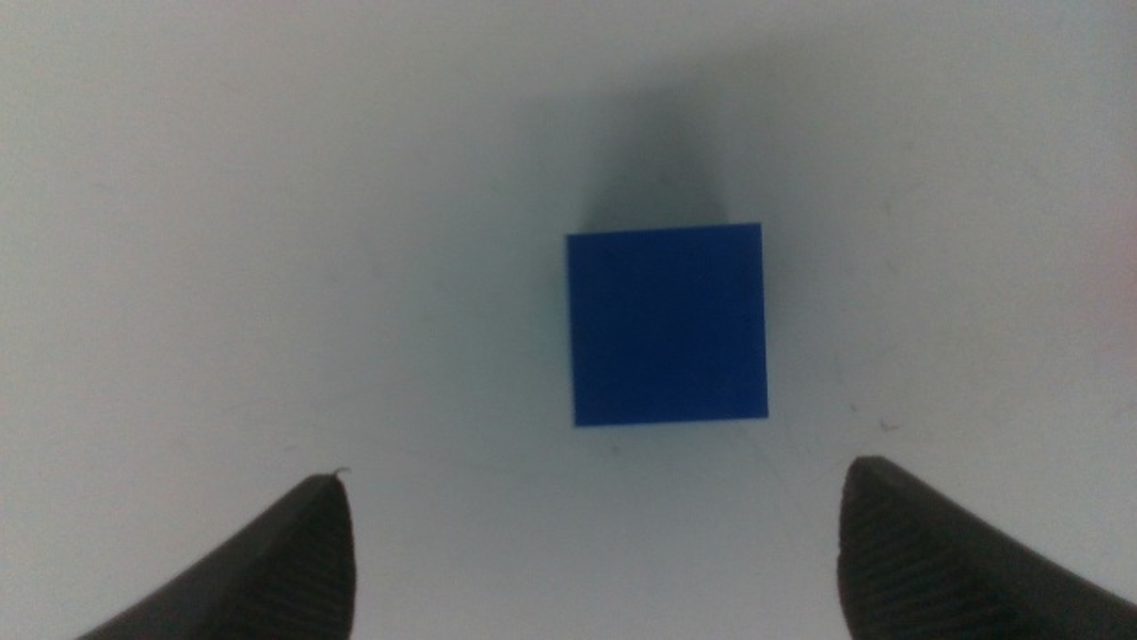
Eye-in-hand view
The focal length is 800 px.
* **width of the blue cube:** 5 centimeters.
